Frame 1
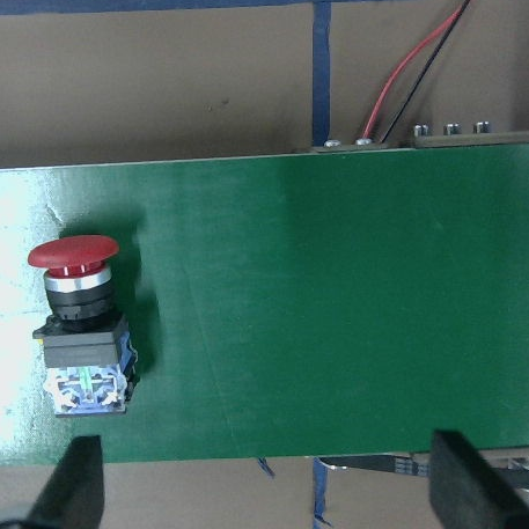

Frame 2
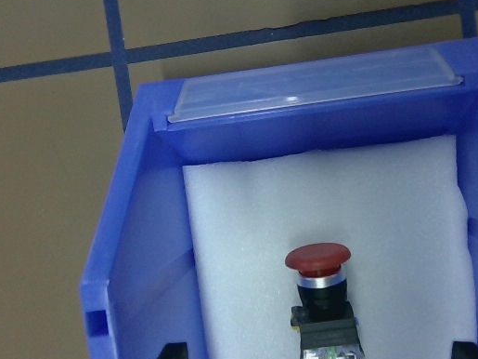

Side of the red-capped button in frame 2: right.
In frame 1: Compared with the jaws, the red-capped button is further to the left in the image.
